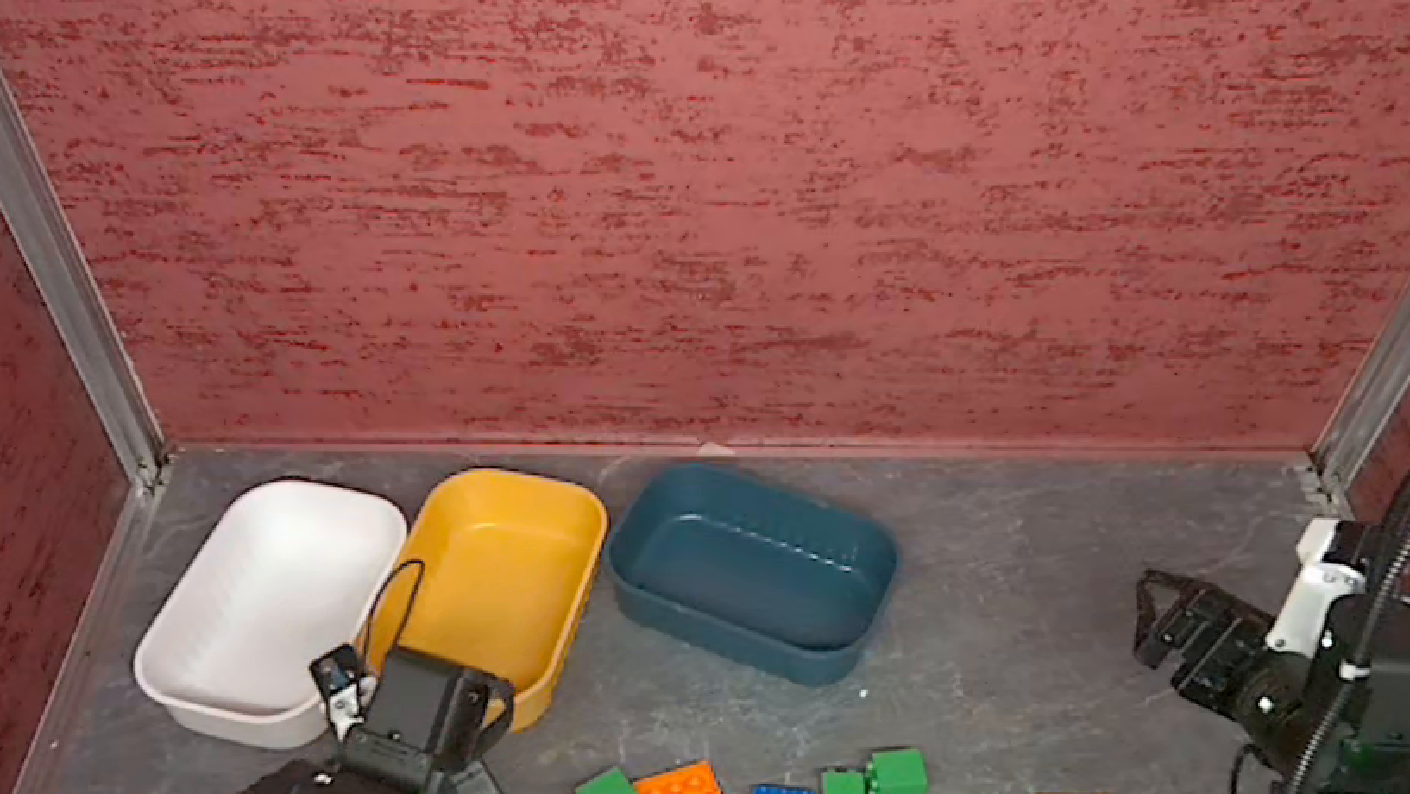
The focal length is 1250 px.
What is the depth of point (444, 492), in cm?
112.3
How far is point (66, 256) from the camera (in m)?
1.074
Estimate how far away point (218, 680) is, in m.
1.067
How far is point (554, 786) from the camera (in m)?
0.989
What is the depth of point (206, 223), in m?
1.073
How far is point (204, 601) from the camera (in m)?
1.092
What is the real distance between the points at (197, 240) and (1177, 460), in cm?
94.9
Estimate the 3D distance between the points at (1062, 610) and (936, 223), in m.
0.360
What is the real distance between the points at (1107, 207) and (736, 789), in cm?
57.2
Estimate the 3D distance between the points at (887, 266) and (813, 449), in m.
0.229
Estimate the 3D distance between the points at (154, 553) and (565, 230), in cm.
49.0
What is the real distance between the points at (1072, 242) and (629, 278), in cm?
38.4
